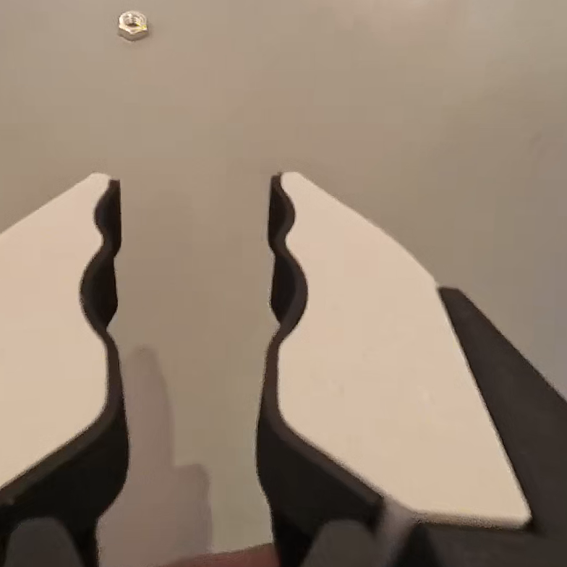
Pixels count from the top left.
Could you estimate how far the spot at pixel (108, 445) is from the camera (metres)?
It's roughly 0.071 m from the lens.
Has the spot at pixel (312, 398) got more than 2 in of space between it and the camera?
Yes.
